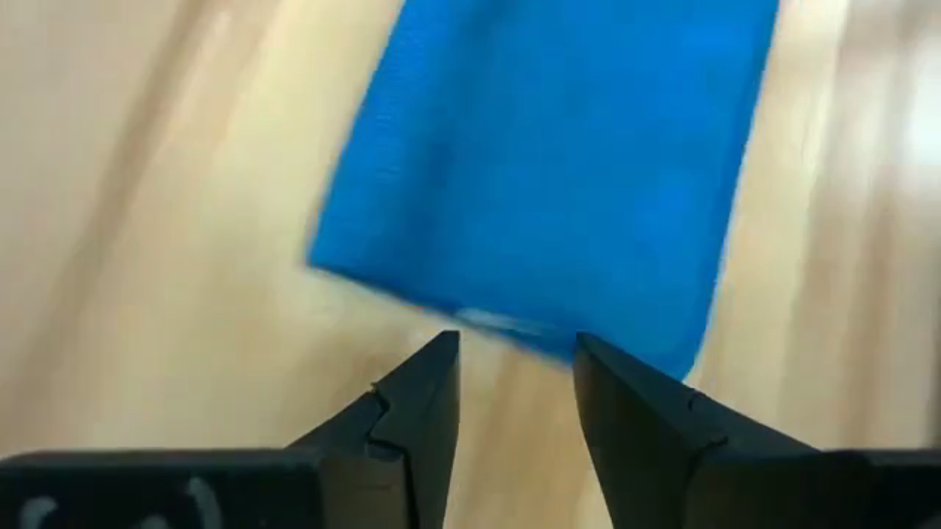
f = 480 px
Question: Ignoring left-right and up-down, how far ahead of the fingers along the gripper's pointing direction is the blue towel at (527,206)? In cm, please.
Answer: The blue towel at (527,206) is 4 cm ahead.

